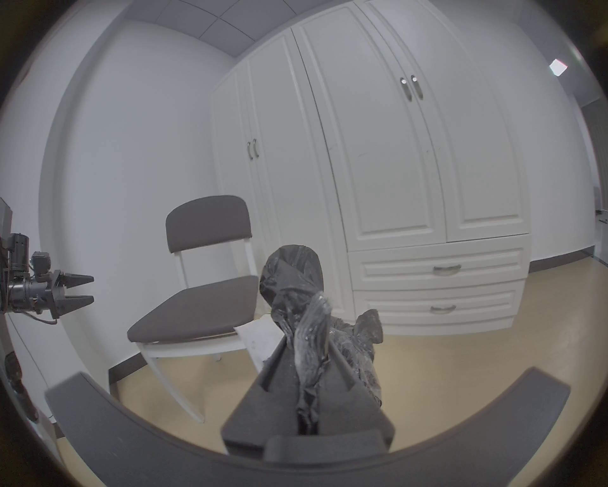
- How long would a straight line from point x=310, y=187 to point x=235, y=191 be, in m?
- ~0.513 meters
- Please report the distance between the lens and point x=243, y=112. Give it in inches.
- Maybe 31.2 inches.
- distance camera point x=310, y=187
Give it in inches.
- It's 28.1 inches away.
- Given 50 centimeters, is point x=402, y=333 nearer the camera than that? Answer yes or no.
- no
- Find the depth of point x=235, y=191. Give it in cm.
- Maybe 94.5 centimeters.
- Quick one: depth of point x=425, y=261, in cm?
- The depth is 54.0 centimeters.
